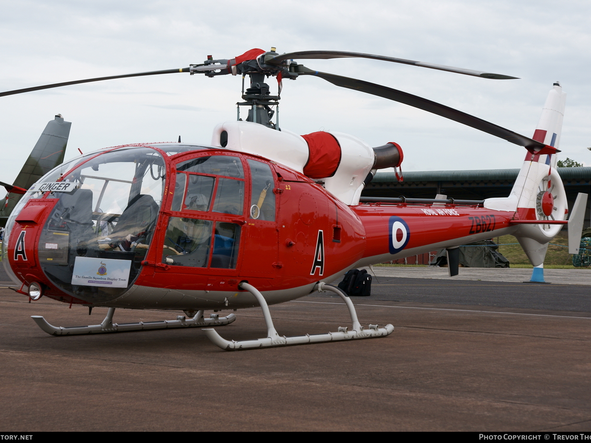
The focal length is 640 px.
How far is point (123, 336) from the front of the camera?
9.47 m

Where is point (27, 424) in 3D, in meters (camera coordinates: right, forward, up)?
(-1.90, 4.54, -1.44)

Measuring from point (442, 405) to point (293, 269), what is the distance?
413 cm

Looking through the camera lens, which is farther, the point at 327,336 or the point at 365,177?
the point at 365,177

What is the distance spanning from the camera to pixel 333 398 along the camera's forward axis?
5.44 meters

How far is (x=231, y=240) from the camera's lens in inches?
325

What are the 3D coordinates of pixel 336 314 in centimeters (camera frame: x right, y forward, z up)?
(83, 1293, -189)

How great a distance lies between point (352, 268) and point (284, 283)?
182 centimetres

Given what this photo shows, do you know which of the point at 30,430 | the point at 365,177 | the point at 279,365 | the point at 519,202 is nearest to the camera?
the point at 30,430

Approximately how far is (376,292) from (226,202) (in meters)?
11.3

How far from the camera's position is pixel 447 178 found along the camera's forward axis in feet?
175

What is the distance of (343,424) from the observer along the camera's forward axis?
4.57m

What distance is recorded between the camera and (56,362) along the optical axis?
7144mm

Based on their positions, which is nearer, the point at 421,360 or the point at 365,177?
the point at 421,360

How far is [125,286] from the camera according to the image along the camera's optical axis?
7.51 meters

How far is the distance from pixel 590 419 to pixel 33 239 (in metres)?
5.92

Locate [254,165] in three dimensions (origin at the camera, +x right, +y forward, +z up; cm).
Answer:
(-55, 869, 76)

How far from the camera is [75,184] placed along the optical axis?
769 cm

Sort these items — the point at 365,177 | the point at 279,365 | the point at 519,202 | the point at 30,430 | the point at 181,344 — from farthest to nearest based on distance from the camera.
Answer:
the point at 519,202, the point at 365,177, the point at 181,344, the point at 279,365, the point at 30,430

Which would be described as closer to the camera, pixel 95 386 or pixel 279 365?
pixel 95 386

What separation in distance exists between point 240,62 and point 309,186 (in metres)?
2.02

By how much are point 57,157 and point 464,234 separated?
1659cm

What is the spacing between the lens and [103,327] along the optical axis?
31.3ft
